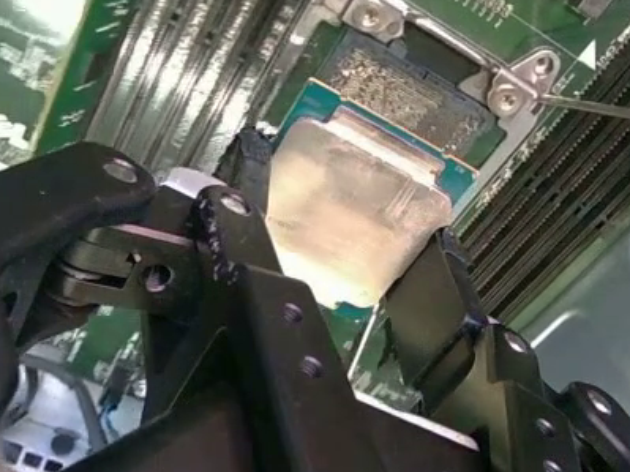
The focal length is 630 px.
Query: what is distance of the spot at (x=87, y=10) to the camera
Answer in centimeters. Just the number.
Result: 13.7
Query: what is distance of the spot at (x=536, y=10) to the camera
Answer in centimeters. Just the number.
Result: 17.0
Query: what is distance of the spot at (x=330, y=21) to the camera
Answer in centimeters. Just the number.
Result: 17.0
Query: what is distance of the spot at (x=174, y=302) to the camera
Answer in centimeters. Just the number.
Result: 10.6
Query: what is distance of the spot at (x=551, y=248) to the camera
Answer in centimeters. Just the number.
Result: 21.2
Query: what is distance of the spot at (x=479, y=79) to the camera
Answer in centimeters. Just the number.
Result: 17.8
